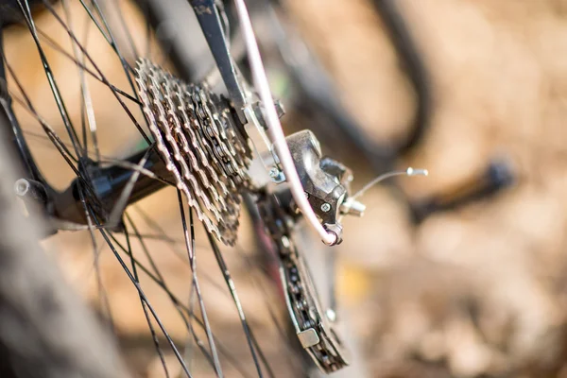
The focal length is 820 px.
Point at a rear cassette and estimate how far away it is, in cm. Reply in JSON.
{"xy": [197, 146], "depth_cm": 43.6}
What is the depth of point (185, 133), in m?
0.44
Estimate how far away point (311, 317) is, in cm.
47.9
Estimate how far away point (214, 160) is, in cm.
44.7
